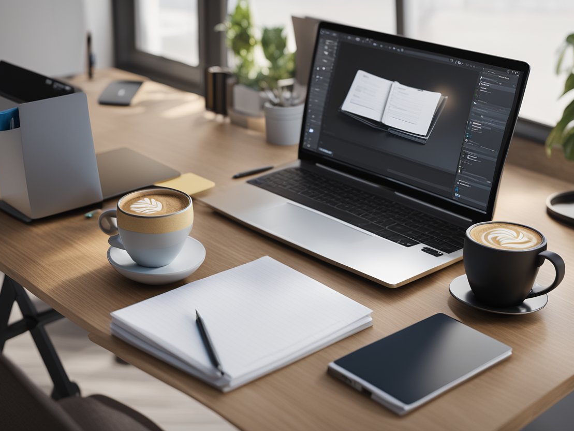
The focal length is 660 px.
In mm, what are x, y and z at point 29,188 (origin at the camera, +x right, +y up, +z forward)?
(-446, 47, 1148)

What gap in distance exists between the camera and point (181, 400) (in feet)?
6.33

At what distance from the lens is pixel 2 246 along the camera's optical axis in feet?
3.63

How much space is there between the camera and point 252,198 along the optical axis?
50.5 inches

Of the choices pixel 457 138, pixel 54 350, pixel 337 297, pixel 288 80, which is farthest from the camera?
pixel 288 80

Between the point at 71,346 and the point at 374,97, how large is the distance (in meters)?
1.39

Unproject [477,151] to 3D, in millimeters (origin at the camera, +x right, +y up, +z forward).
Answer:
(326, 110, 1127)

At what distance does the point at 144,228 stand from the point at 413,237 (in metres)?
0.45

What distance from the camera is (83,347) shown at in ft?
7.04

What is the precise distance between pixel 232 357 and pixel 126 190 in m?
0.60

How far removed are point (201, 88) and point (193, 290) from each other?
5.27ft

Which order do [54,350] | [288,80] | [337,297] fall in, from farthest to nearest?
[288,80] > [54,350] > [337,297]

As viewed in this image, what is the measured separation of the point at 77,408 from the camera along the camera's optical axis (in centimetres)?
116

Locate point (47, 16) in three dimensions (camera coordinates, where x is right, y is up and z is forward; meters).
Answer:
(-0.70, 0.58, 1.94)

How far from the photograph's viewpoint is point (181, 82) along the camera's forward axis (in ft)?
8.36

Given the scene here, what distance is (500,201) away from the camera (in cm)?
137

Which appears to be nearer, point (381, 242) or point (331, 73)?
point (381, 242)

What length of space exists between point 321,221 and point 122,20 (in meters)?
1.90

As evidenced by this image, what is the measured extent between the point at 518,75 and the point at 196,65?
5.35 ft

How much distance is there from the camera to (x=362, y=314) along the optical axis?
0.91 metres

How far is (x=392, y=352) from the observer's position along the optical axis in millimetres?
830

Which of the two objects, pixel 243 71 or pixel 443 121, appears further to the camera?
pixel 243 71

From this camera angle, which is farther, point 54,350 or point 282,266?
point 54,350
